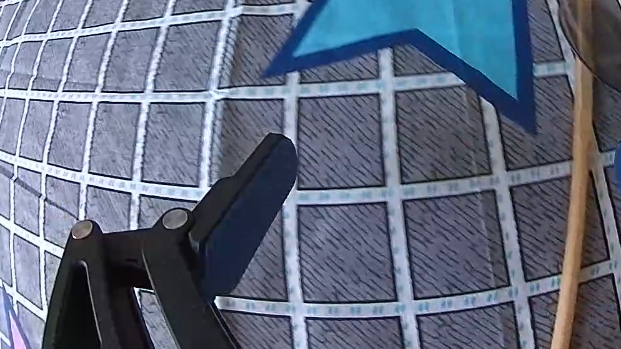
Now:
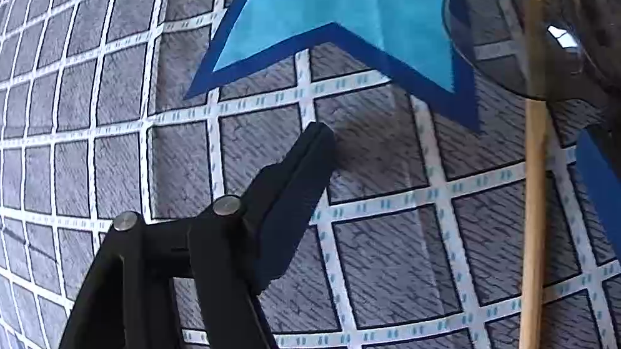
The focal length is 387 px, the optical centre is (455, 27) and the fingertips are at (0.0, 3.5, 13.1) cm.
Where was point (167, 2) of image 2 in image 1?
out of view
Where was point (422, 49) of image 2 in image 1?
[492, 60]
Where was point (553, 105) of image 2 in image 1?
[595, 117]
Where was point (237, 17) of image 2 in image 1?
[321, 12]
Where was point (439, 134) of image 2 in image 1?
[502, 131]
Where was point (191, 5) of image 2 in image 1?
out of view
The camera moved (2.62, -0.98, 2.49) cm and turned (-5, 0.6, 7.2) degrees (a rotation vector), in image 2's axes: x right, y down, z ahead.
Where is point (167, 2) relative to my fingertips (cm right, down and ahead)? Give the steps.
Same point in image 1: out of view, so can't triangulate
Depth ≈ 14.4 cm
Right of the camera ≈ -13.5 cm
Down from the camera ≈ -1.2 cm
From the fingertips = (right, down, depth) − fingertips = (-13.5, -1.2, 14.4) − (0.0, 3.5, 13.1) = (-13.5, -4.7, 1.3) cm
Would closing now pinch that exact spot? no
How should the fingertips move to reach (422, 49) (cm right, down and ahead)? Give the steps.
Same point in image 1: (492, 60)
Lens distortion: small
Without the rotation = (492, 60) rotated by (5, -0.6, -7.2) degrees = (490, 22)
Parallax in x = 490 − 422 = 68 px
Pixels from centre = 490 − 455 = 35 px
Depth = (focal length × move right − pixels from centre × move ahead) ÷ parallax = (387 × 2.62 − 35 × 2.49) ÷ 68 = (1013.94 − 87.15) ÷ 68 = 926.79 ÷ 68 = 13.6 cm
Right of the camera = (x − centre x) × depth ÷ focal length = (422 − 455) × 13.6 ÷ 387 = -1.2 cm
Down from the camera = (y − centre y) × depth ÷ focal length = (49 − 27) × 13.6 ÷ 387 = 0.8 cm
From the fingertips = (right, down, depth) − fingertips = (-1.2, 0.8, 13.6) − (0.0, 3.5, 13.1) = (-1.2, -2.7, 0.5) cm
Would closing now pinch that exact spot? no
